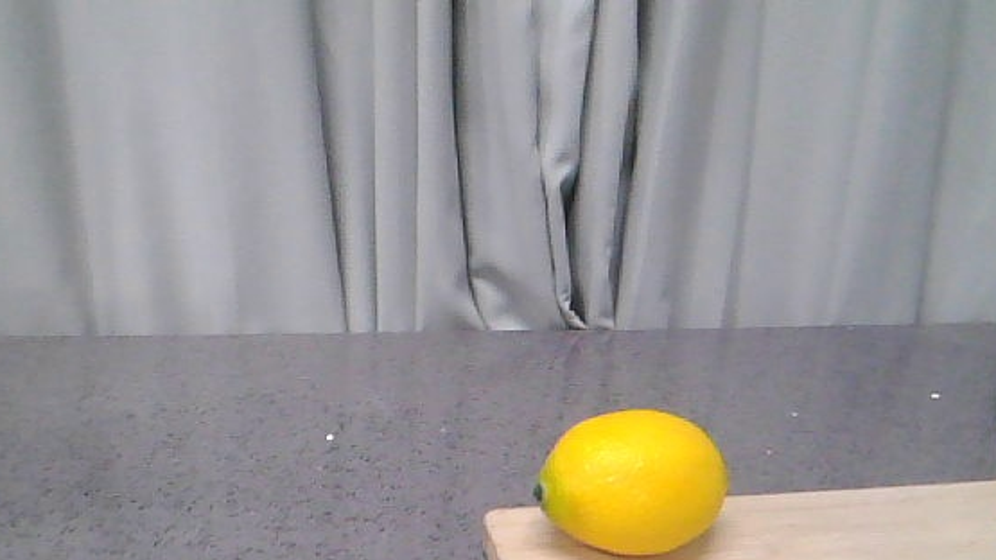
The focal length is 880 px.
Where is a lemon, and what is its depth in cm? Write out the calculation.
Pixel: (634, 480)
Opposite edges: (550, 453), (719, 509)
Apparent size = sqrt((719 - 550)^2 + (509 - 453)^2) = 178 px
Actual size ≈ 7.8 cm
Depth = focal length * actual size / apparent size = 880 * 7.8 / 178 = 38.6 cm
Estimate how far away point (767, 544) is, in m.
0.42
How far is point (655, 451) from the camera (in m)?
0.38
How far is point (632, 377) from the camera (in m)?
0.67
